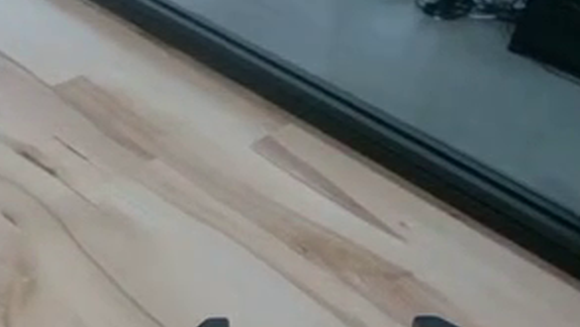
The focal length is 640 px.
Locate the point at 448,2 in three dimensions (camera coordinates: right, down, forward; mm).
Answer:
(681, -686, 2898)

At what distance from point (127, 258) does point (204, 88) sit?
16.1 centimetres

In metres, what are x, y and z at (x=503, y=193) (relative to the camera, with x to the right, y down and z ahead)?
(0.118, 0.017, 0.363)

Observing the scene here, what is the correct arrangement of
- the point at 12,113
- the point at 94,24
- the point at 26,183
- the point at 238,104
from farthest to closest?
the point at 94,24 > the point at 238,104 > the point at 12,113 > the point at 26,183

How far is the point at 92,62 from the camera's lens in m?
0.42

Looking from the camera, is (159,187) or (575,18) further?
(575,18)

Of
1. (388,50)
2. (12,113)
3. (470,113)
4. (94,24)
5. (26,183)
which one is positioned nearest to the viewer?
(26,183)

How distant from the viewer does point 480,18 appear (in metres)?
2.91

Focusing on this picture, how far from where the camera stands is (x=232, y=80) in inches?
17.03

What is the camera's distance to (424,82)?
2357 millimetres

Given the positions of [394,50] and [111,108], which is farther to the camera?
[394,50]

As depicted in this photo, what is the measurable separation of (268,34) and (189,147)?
6.978 feet

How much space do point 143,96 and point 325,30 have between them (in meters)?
2.21

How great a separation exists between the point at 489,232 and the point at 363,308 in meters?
0.10

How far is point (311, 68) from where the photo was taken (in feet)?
7.56

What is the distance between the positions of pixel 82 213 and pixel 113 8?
0.22 meters

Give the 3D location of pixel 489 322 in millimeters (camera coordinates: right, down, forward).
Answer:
(93, 74, 299)

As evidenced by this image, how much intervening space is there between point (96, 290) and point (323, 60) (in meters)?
2.13

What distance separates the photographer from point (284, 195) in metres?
0.35

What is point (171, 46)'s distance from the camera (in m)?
0.46

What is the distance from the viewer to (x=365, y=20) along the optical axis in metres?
2.68

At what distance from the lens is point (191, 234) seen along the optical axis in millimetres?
310

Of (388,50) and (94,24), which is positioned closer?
(94,24)
